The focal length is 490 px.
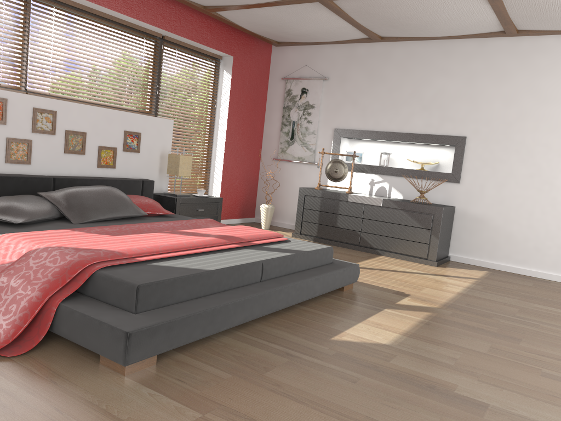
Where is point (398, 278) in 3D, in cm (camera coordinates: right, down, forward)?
(102, 59, 419)

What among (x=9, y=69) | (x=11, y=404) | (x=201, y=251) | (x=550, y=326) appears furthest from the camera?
(x=9, y=69)

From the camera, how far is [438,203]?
547 centimetres

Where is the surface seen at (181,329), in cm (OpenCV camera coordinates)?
(-43, 51, 209)

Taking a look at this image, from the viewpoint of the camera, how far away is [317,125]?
625 centimetres

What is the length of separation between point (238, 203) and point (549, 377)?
463cm

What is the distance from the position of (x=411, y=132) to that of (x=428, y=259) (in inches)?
60.6

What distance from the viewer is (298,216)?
19.1ft

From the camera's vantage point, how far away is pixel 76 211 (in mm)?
3444

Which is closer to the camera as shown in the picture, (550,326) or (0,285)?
(0,285)

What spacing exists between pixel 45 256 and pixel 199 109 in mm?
3840

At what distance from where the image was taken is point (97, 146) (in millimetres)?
4439

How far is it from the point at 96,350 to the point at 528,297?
3.45 m

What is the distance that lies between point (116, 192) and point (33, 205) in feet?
2.29

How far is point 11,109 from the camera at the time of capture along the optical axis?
376cm

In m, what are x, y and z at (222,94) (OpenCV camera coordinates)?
(-0.72, -1.45, 6.09)

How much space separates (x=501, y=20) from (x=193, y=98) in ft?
11.0

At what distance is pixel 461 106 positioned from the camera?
17.4 feet

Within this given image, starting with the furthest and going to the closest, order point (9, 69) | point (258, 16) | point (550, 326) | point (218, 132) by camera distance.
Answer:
point (218, 132), point (258, 16), point (9, 69), point (550, 326)

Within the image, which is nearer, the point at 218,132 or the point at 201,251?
the point at 201,251

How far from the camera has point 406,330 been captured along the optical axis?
282 centimetres

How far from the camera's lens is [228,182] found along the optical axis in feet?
20.5
